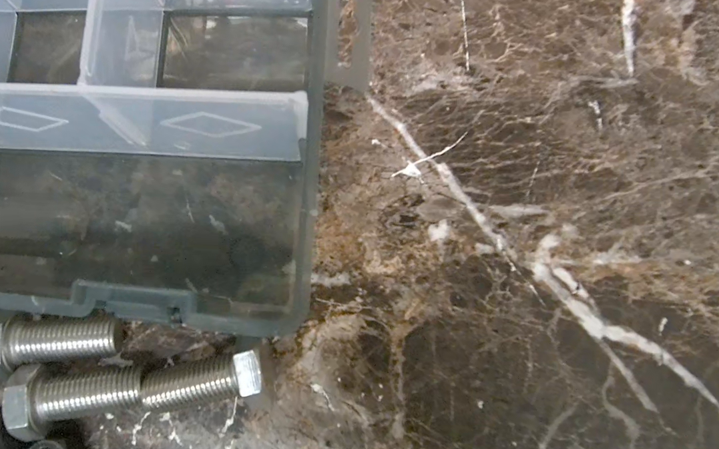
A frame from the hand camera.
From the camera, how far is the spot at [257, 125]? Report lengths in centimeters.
about 15.5 cm

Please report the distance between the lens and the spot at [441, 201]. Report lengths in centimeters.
about 19.3 cm

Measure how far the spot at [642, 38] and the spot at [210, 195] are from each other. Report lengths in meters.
about 0.190 m

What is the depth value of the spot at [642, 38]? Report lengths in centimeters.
about 21.2 cm

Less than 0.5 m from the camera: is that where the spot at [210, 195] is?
yes

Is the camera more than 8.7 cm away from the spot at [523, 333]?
yes

